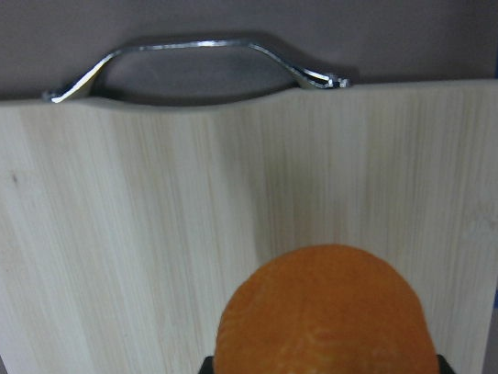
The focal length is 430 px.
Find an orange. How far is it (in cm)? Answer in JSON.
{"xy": [325, 356], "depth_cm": 10.6}
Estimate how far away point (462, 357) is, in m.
0.19
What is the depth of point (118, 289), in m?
0.20
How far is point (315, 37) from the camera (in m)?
0.15
